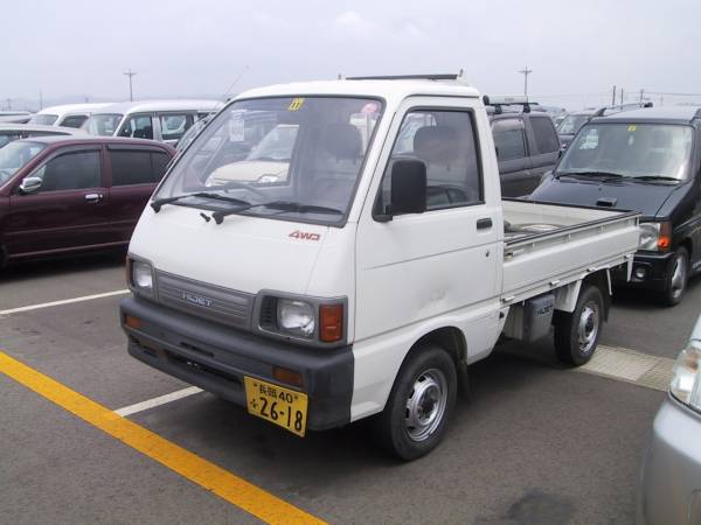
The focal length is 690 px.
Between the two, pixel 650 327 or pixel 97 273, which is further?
pixel 97 273

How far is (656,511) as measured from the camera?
2.57 m

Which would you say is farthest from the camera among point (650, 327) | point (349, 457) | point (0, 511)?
point (650, 327)

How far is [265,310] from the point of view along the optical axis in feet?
11.0

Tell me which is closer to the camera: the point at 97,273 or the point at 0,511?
the point at 0,511

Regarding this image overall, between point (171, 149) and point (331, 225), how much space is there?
6.85m

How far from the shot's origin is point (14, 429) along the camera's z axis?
419cm

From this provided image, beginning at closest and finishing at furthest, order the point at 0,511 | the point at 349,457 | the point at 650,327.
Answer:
the point at 0,511 → the point at 349,457 → the point at 650,327

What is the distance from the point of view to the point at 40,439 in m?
4.07

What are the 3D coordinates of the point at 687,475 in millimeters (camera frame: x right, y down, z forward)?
(1190, 753, 2453)

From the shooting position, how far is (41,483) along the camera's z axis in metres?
3.60

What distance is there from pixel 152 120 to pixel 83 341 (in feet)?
31.6

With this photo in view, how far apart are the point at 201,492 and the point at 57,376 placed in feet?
6.82

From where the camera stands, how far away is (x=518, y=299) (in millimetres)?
4516

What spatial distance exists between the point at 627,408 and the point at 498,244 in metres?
1.56

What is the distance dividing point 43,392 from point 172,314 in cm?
155

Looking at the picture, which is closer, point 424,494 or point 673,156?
point 424,494

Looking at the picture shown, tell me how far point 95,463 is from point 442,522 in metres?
1.91

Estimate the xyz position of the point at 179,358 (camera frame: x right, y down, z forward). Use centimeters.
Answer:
(-94, 53, 381)

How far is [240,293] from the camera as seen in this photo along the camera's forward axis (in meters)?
3.45

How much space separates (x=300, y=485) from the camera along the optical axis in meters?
3.63

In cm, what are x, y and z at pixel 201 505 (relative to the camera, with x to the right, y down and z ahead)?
(-73, 120, 341)

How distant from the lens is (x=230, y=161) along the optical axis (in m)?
4.26
